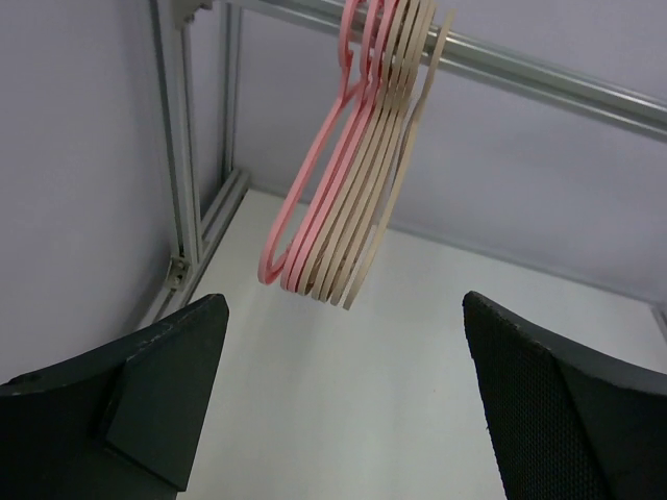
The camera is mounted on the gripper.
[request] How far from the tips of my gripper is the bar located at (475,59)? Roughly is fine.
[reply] Distance is 330 mm.
